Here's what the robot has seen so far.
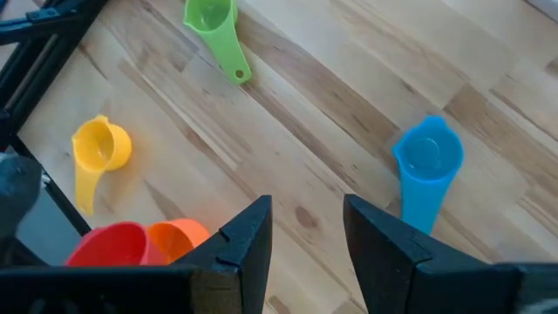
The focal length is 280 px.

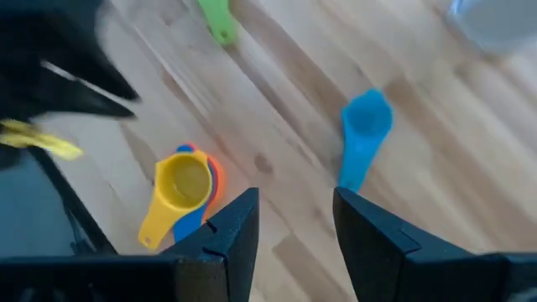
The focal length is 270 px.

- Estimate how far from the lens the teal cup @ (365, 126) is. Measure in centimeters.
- 37.4 cm
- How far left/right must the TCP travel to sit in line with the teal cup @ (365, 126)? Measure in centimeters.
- 11.5 cm to the right
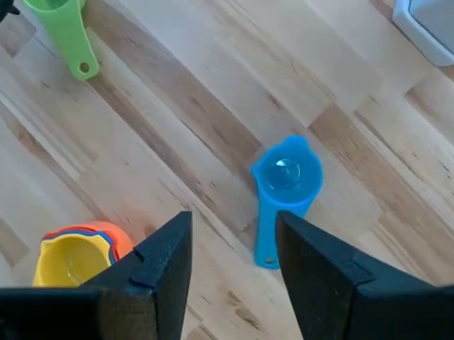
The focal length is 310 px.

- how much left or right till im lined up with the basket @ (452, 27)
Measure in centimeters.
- 19.5 cm to the right
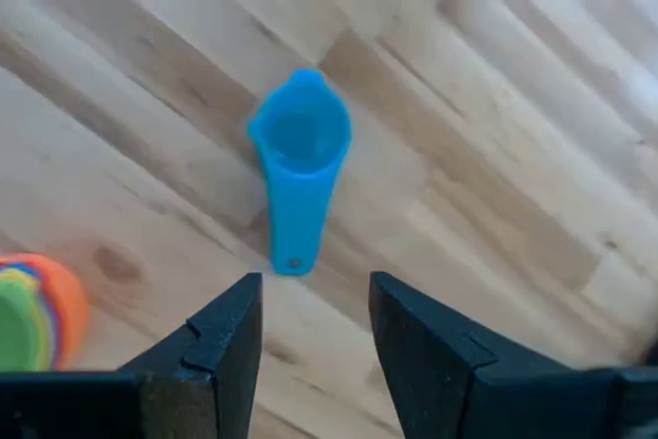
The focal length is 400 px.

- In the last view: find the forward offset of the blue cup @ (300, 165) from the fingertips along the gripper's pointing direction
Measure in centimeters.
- 17.1 cm
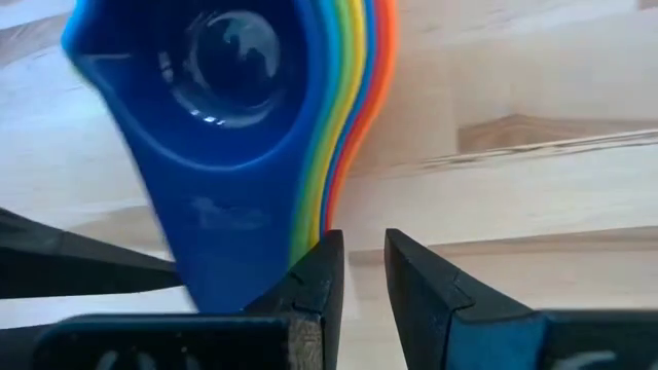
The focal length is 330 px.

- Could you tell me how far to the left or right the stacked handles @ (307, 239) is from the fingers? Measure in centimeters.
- 1.9 cm to the left
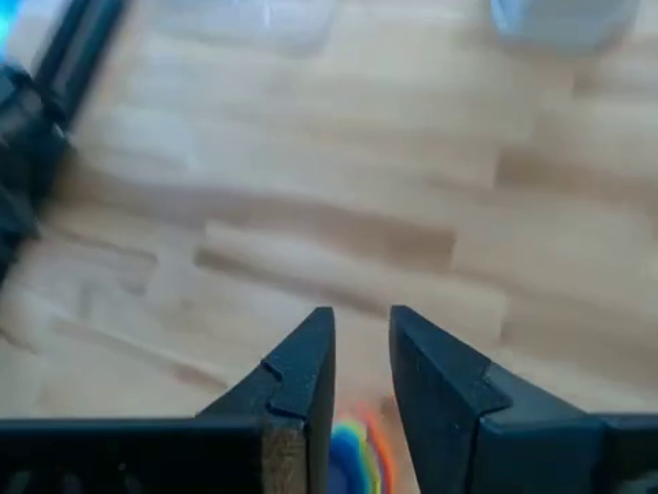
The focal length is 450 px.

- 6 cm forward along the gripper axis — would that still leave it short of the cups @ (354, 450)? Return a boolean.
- True
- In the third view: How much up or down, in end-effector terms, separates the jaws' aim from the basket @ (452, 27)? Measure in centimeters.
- 7.9 cm up
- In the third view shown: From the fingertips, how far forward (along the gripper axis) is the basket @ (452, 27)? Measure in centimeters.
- 18.7 cm
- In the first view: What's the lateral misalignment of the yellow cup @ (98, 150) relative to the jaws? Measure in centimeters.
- 28.4 cm to the left
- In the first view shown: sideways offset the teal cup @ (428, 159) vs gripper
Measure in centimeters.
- 14.4 cm to the right
